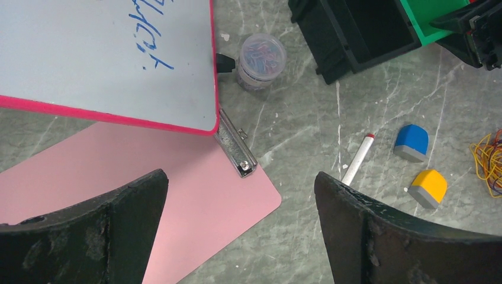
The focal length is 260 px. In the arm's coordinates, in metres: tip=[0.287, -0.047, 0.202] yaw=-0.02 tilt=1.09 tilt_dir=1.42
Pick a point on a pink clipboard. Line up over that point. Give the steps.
Pink clipboard: at (218, 202)
Where the gripper would land: (210, 182)
Gap right in the picture ≈ 0.013 m
Gap up in the picture ≈ -0.026 m
Picture right, in the arm's axes = (cos(yaw), sin(yaw)) = (cos(-0.02), sin(-0.02)) = (1.000, -0.020)
Picture up, in the arm's axes = (-sin(yaw), cos(yaw)) = (0.020, 1.000)
Move = gap right · picture right + gap up · picture up = 0.013 · (1.000, -0.020) + (-0.026) · (0.020, 1.000) = (0.012, -0.026) m
New position = tip + move = (0.287, -0.047) + (0.012, -0.026) = (0.299, -0.073) m
Length of the move = √(0.012² + (-0.026)²) = 0.029 m
Lined up before moving (within 0.02 m)? 0.029 ≥ 0.02, so no
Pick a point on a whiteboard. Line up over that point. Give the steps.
Whiteboard: at (112, 57)
Where the gripper would land: (210, 182)
Gap right in the picture ≈ -0.090 m
Gap up in the picture ≈ 0.088 m
Picture right, in the arm's axes = (cos(yaw), sin(yaw)) = (cos(-0.02), sin(-0.02)) = (1.000, -0.020)
Picture up, in the arm's axes = (-sin(yaw), cos(yaw)) = (0.020, 1.000)
Move = gap right · picture right + gap up · picture up = -0.090 · (1.000, -0.020) + 0.088 · (0.020, 1.000) = (-0.088, 0.090) m
New position = tip + move = (0.287, -0.047) + (-0.088, 0.090) = (0.199, 0.043) m
Length of the move = √((-0.088)² + 0.090²) = 0.126 m
Lined up before moving (within 0.02 m)? 0.126 ≥ 0.02, so no
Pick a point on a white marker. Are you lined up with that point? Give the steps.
White marker: at (366, 143)
Where the gripper would land: (210, 182)
Gap right in the picture ≈ 0.234 m
Gap up in the picture ≈ 0.062 m
Picture right, in the arm's axes = (cos(yaw), sin(yaw)) = (cos(-0.02), sin(-0.02)) = (1.000, -0.020)
Picture up, in the arm's axes = (-sin(yaw), cos(yaw)) = (0.020, 1.000)
Move = gap right · picture right + gap up · picture up = 0.234 · (1.000, -0.020) + 0.062 · (0.020, 1.000) = (0.235, 0.057) m
New position = tip + move = (0.287, -0.047) + (0.235, 0.057) = (0.522, 0.010) m
Length of the move = √(0.235² + 0.057²) = 0.242 m
Lined up (within 0.02 m)? 0.242 ≥ 0.02, so no
